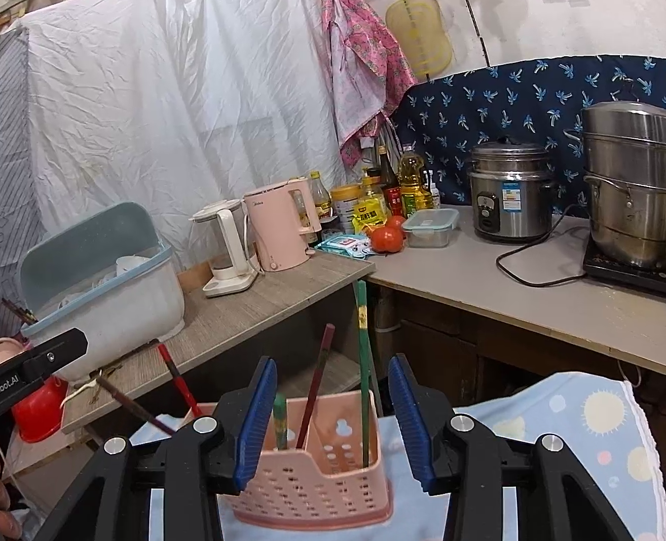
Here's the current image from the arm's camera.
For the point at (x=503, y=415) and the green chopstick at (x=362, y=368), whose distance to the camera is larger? the point at (x=503, y=415)
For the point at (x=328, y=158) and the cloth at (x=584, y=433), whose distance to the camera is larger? the point at (x=328, y=158)
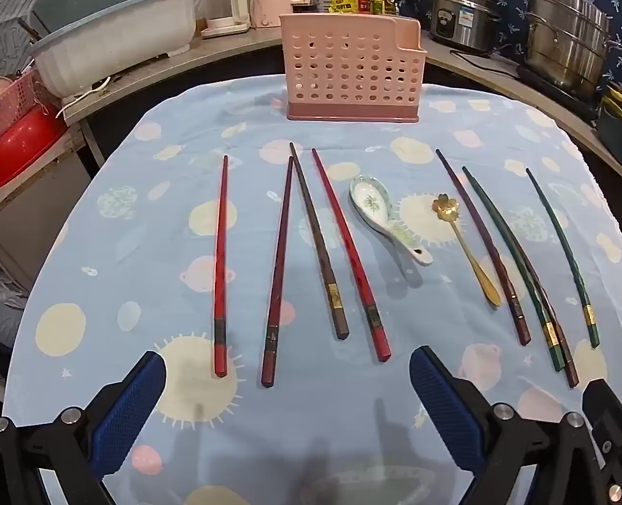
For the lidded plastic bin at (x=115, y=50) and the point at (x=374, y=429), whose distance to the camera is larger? the lidded plastic bin at (x=115, y=50)
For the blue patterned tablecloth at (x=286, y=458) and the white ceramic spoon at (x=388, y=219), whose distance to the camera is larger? the white ceramic spoon
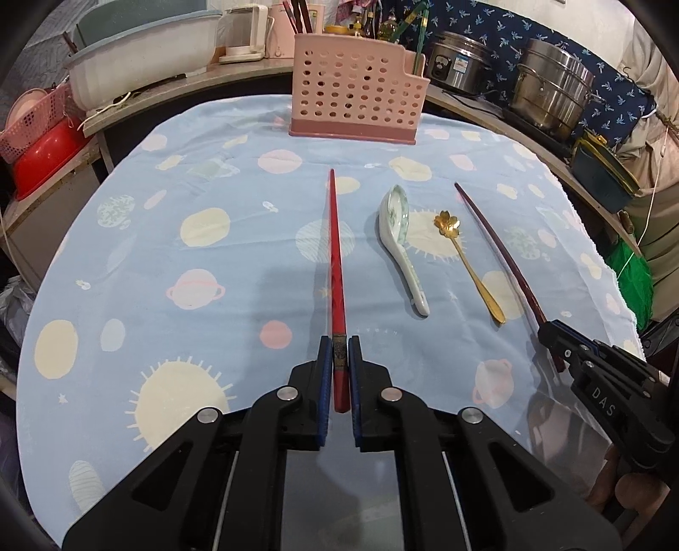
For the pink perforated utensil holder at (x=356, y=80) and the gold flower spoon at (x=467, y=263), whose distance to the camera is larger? the pink perforated utensil holder
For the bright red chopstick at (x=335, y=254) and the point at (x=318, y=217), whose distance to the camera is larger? the point at (x=318, y=217)
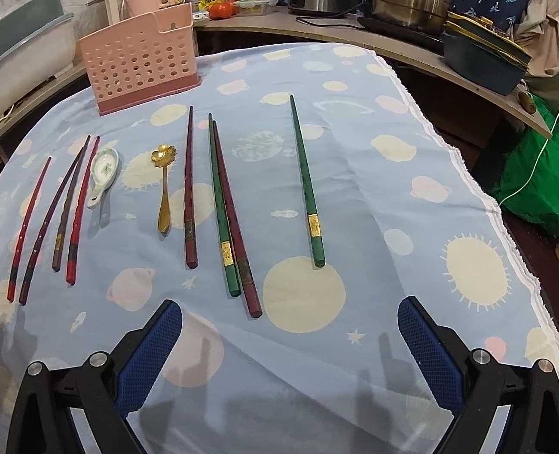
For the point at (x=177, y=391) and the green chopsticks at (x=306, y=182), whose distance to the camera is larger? the green chopsticks at (x=306, y=182)
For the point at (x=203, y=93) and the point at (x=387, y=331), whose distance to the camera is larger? the point at (x=203, y=93)
